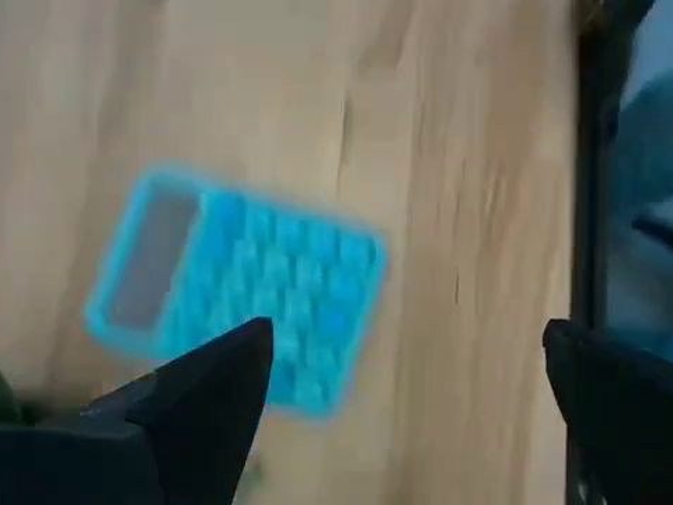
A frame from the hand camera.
The estimated depth of point x=295, y=205 from the camera is 11 in.
Checking point x=30, y=387 against point x=568, y=476, the farther from the camera turns out to be point x=30, y=387.
Of point x=508, y=166 and point x=191, y=411, the one in front from the camera's view is point x=191, y=411.
From where the picture was taken, point x=366, y=211 is about 11 in away.
